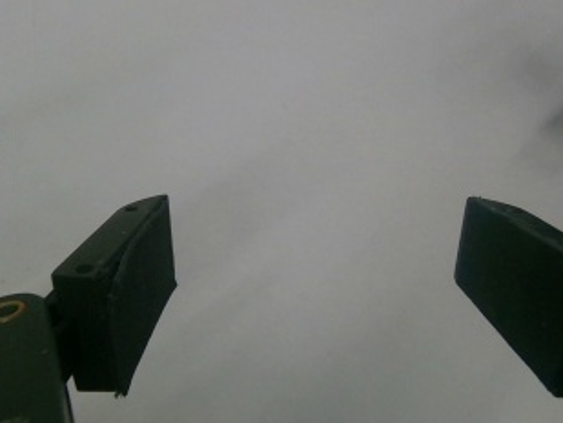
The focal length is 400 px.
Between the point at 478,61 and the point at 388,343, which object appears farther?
the point at 478,61

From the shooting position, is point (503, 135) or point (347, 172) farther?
point (503, 135)

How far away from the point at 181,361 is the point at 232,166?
0.098 meters

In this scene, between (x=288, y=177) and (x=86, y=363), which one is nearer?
(x=86, y=363)

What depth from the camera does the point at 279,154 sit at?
0.719 feet

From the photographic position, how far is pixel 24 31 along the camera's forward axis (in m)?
0.206

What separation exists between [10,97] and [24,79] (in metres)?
0.013

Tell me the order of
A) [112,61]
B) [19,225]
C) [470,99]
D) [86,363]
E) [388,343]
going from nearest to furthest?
[86,363] < [19,225] < [388,343] < [112,61] < [470,99]

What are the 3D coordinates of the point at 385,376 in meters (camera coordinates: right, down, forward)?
(0.049, 0.078, 0.186)

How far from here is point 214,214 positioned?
0.194m

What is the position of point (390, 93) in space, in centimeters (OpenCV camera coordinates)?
(7.2, -7.8, 26.3)

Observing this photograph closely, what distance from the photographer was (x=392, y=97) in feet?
0.860

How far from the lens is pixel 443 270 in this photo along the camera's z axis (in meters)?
0.219

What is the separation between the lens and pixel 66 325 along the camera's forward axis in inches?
2.56

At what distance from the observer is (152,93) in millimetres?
212

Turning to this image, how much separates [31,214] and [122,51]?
4.07 inches

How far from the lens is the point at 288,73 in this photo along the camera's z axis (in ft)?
0.803

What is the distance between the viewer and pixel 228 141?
213 mm

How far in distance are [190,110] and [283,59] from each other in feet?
0.240

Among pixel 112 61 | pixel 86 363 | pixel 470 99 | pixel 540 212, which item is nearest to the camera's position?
pixel 86 363

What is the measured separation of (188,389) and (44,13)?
210mm

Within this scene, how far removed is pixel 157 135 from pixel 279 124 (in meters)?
0.068

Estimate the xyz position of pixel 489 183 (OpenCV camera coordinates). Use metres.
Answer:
(0.134, -0.018, 0.256)
